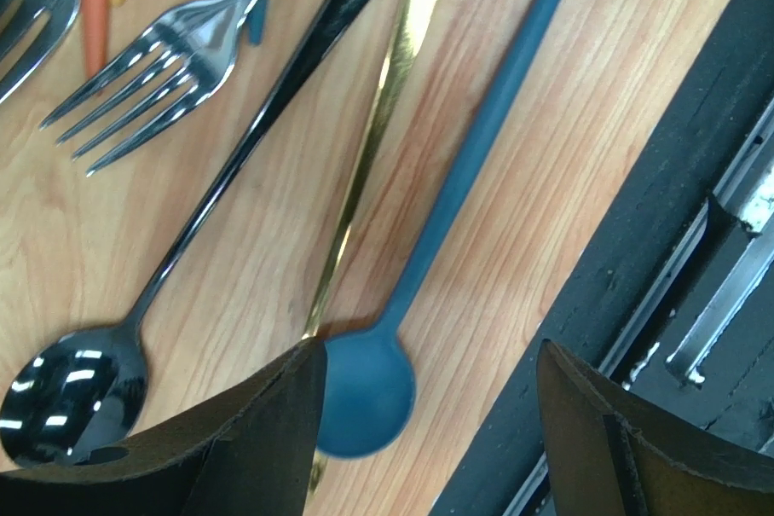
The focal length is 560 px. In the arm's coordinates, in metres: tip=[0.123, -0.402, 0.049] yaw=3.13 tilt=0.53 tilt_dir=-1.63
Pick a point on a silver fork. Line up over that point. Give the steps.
Silver fork: pixel (193, 31)
Going straight down, the gripper lands at: (429, 301)
Error right in the image ≈ -0.065 m
Error up in the image ≈ 0.082 m
Image right, in the arm's axes = (cos(yaw), sin(yaw)) = (cos(3.13), sin(3.13)) = (-1.000, 0.012)
Image up, in the arm's axes = (-sin(yaw), cos(yaw)) = (-0.012, -1.000)
Move = error right × image right + error up × image up = -0.065 × (-1.000, 0.012) + 0.082 × (-0.012, -1.000) = (0.064, -0.083) m
Target = tip + move = (0.123, -0.402) + (0.064, -0.083) = (0.187, -0.485) m
Distance to move = √(0.064² + (-0.083)²) = 0.105 m
Lined up to begin with (within 0.02 m)? 0.105 ≥ 0.02, so no
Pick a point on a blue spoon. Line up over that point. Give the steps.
Blue spoon: pixel (371, 373)
Going straight down, the gripper lands at: (429, 301)
Error right in the image ≈ -0.019 m
Error up in the image ≈ -0.022 m
Image right, in the arm's axes = (cos(yaw), sin(yaw)) = (cos(3.13), sin(3.13)) = (-1.000, 0.012)
Image up, in the arm's axes = (-sin(yaw), cos(yaw)) = (-0.012, -1.000)
Move = error right × image right + error up × image up = -0.019 × (-1.000, 0.012) + (-0.022) × (-0.012, -1.000) = (0.019, 0.022) m
Target = tip + move = (0.123, -0.402) + (0.019, 0.022) = (0.142, -0.380) m
Distance to move = √(0.019² + 0.022²) = 0.029 m
Lined up to begin with (within 0.02 m)? 0.029 ≥ 0.02, so no
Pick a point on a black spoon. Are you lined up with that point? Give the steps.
Black spoon: pixel (75, 397)
Going straight down, the gripper lands at: (429, 301)
Error right in the image ≈ -0.112 m
Error up in the image ≈ -0.025 m
Image right, in the arm's axes = (cos(yaw), sin(yaw)) = (cos(3.13), sin(3.13)) = (-1.000, 0.012)
Image up, in the arm's axes = (-sin(yaw), cos(yaw)) = (-0.012, -1.000)
Move = error right × image right + error up × image up = -0.112 × (-1.000, 0.012) + (-0.025) × (-0.012, -1.000) = (0.112, 0.024) m
Target = tip + move = (0.123, -0.402) + (0.112, 0.024) = (0.235, -0.378) m
Distance to move = √(0.112² + 0.024²) = 0.115 m
Lined up (within 0.02 m)? 0.115 ≥ 0.02, so no
